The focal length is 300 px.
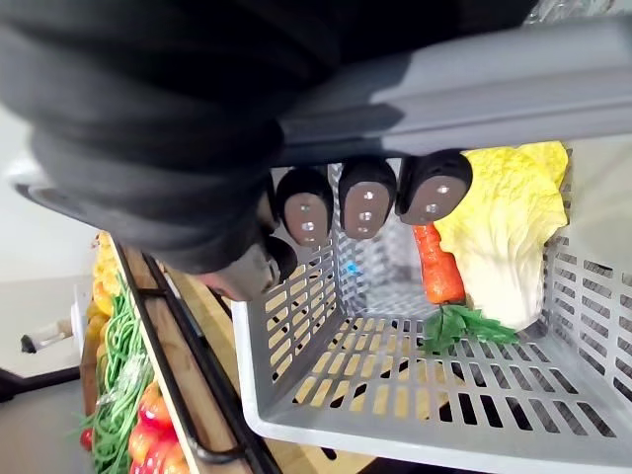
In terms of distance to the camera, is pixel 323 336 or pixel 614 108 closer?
pixel 614 108

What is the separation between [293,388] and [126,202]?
233 mm

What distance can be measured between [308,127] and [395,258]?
0.30 m

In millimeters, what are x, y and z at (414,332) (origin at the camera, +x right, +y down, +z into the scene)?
(110, 87, 310)

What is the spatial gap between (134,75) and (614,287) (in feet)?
0.91

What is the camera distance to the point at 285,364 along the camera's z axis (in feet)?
0.85

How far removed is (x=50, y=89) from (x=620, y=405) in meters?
0.28

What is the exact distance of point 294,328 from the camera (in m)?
0.27

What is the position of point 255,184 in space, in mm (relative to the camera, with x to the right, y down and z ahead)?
(-11, -14, 63)

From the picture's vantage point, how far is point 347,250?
14.56 inches

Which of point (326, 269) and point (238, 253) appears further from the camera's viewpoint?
point (326, 269)

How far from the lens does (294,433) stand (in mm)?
213

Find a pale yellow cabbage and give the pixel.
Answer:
(510,226)

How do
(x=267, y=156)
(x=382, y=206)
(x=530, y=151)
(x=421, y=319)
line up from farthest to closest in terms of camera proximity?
1. (x=421, y=319)
2. (x=530, y=151)
3. (x=382, y=206)
4. (x=267, y=156)

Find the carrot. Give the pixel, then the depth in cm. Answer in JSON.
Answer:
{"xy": [437, 266], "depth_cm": 30.4}

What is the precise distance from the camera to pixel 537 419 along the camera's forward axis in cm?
19.0

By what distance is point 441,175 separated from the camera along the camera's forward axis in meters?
0.08

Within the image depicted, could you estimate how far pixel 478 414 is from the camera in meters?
0.21

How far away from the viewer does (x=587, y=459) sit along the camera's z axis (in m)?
0.17
